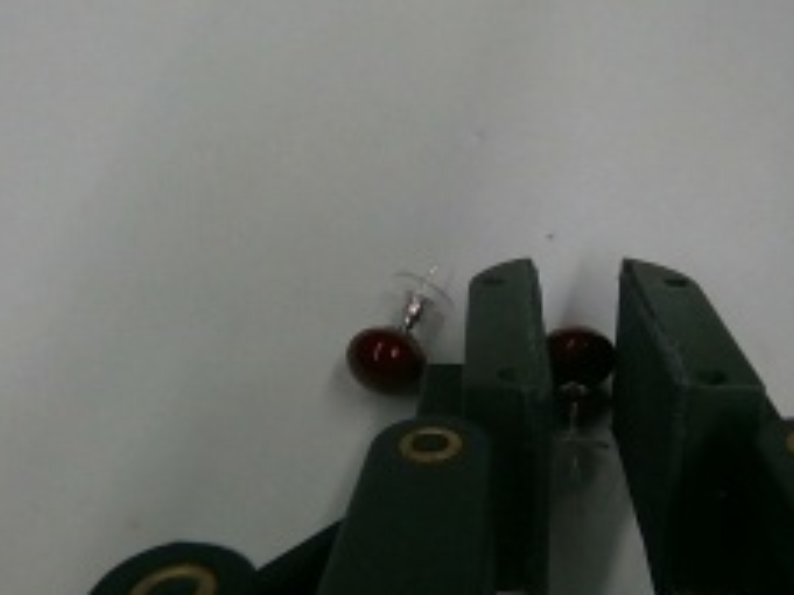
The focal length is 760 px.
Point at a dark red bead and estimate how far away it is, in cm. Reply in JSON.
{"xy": [383, 355], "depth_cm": 10.9}
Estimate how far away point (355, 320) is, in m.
0.118
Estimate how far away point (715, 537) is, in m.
0.073
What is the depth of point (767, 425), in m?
0.072
